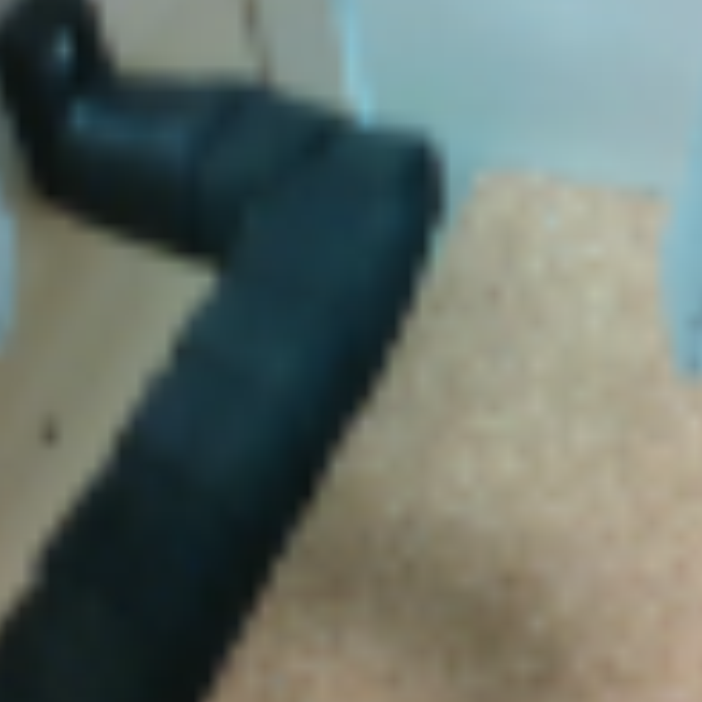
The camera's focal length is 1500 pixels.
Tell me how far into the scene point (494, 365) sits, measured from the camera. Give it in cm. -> 42.0
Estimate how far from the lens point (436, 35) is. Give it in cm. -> 45.8
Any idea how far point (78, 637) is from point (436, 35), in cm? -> 29.5
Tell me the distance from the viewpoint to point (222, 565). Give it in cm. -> 21.5
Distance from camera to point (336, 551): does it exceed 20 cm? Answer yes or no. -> yes
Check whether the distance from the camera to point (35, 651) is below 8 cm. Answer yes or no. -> no
